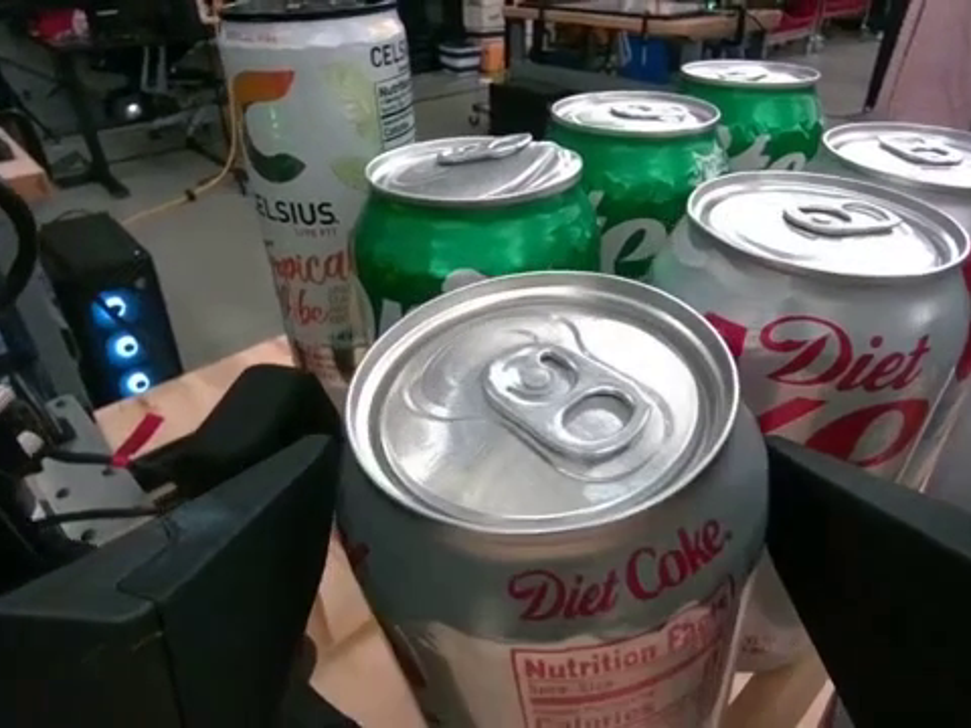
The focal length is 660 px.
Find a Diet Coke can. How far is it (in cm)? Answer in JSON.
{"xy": [553, 486], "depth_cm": 7.9}
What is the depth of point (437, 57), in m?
5.35
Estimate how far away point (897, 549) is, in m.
0.07
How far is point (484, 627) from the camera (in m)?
0.08
